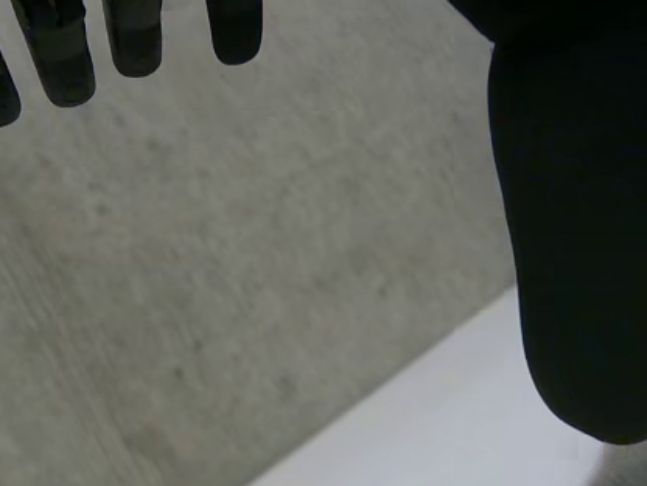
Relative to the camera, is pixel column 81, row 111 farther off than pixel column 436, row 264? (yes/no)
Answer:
no
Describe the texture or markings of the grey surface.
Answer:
Mottled, with faint dark specks
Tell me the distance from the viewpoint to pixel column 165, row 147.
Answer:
approx. 72.8 centimeters
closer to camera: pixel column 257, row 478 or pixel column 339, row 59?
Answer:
pixel column 257, row 478
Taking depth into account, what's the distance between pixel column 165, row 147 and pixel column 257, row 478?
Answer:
approx. 40.4 centimeters
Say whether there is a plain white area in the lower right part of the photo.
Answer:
Yes, there is
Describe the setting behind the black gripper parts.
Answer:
A bare, concrete-like grey surface meets a smooth white area along a diagonal edge.
